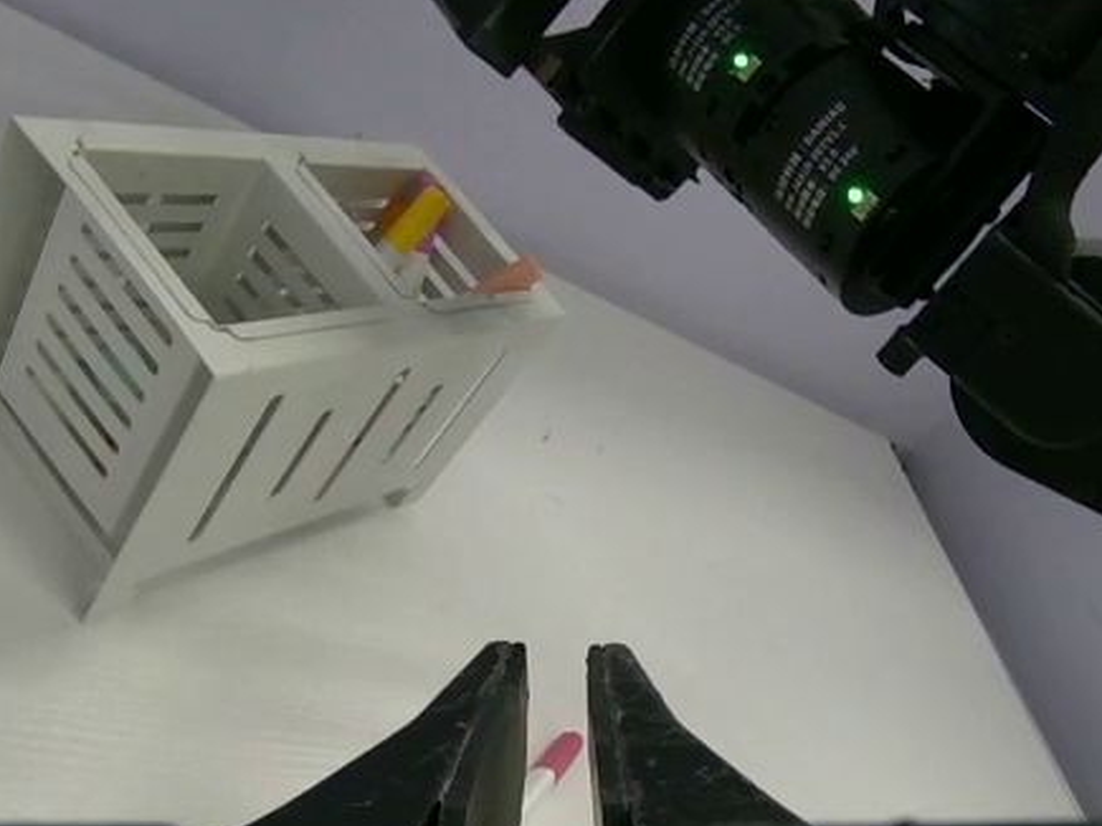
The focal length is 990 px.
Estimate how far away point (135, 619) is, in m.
0.363
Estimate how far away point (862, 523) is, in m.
0.818
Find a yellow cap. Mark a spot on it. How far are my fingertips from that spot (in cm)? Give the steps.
Where the fingertips would meet: at (553, 659), depth ≈ 14.9 cm
Yellow cap: at (414, 226), depth ≈ 41.9 cm
Ahead = object depth − fingertip depth = 41.9 − 14.9 = 27.0 cm
Right of the fingertips ≈ -7.0 cm
Down from the fingertips ≈ -15.3 cm
Distance = √(ahead² + right² + down²) = √(27.0² + (-7.0)² + (-15.3)²) = 31.8 cm
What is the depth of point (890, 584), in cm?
78.3
